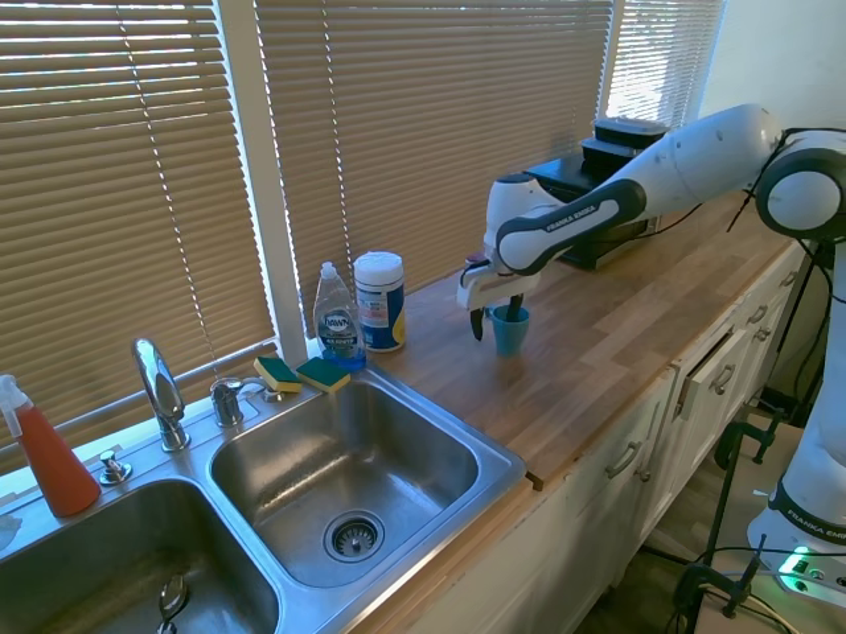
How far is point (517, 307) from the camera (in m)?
1.133
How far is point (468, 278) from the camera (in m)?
1.012
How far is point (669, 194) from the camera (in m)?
0.742
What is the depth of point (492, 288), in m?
1.046
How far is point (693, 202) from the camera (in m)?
0.751
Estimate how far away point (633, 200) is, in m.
0.747
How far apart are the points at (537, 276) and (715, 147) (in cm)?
46.5
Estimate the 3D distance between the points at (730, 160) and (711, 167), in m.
0.022
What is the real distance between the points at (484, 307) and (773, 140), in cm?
55.3
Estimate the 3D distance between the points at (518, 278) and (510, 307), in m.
0.085
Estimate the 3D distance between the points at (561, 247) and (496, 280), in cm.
23.1
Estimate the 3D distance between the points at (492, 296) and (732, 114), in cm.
50.8
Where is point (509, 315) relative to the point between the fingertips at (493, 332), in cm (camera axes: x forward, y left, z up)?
0.2, -3.5, 3.7
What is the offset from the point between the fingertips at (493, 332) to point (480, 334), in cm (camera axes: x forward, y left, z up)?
-4.0, 3.3, -0.4
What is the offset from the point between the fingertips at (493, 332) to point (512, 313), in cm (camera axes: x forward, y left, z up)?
-0.7, -3.9, 4.0
